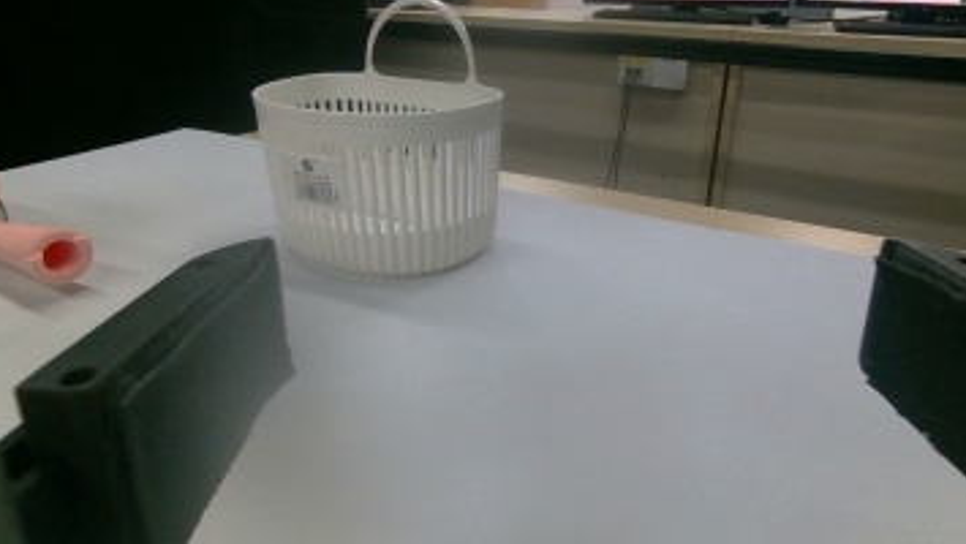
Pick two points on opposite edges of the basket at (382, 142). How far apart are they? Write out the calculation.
Physical size: about 13.9 cm
Edges: (268, 164), (498, 118)
Apparent size = sqrt((498 - 268)^2 + (164 - 118)^2) = 235 px
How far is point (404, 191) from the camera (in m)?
0.331
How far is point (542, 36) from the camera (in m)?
1.558
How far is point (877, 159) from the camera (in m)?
1.354
